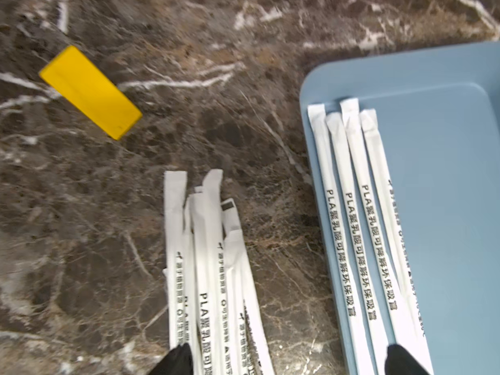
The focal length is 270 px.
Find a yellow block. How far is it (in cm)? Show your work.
Location: (71, 73)
Edge pixels: (77, 107), (106, 78)
Size in pixels = √((106 − 77)² + (107 − 78)²) = 41 px
Physical size ≈ 2.9 cm
Distance from the camera = focal length × physical size / size in pixels = 270 × 2.9 / 41 = 19.1 cm
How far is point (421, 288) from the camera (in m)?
0.21
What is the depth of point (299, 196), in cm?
21.9
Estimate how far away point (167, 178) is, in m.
0.20
